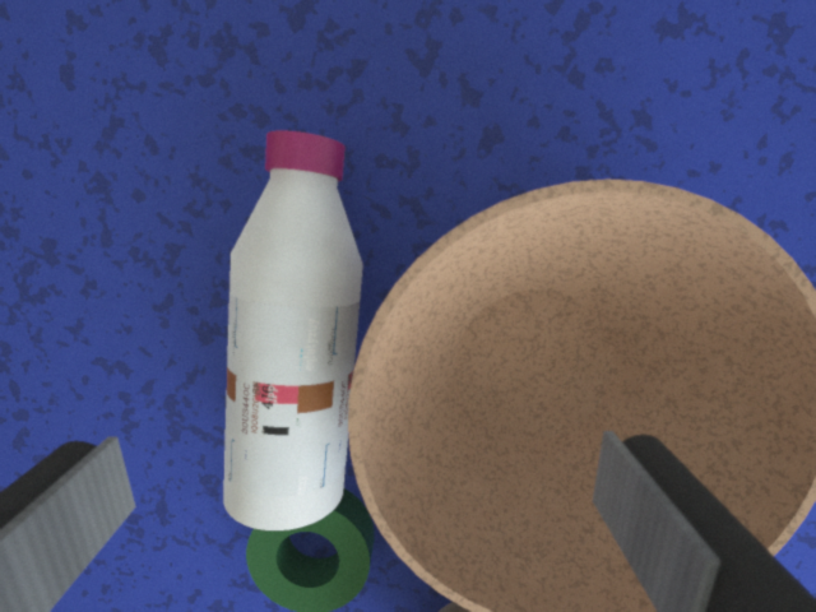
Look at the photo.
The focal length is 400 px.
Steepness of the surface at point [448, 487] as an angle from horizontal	56 degrees
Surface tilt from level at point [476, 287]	46 degrees
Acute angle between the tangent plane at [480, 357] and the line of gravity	90 degrees
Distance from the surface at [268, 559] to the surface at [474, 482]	4.4 inches
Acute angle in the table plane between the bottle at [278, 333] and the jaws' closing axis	83 degrees
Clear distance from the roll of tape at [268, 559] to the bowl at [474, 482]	1.9 inches
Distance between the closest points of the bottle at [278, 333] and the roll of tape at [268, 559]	0.5 inches
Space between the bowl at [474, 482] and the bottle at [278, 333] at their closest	0.6 inches
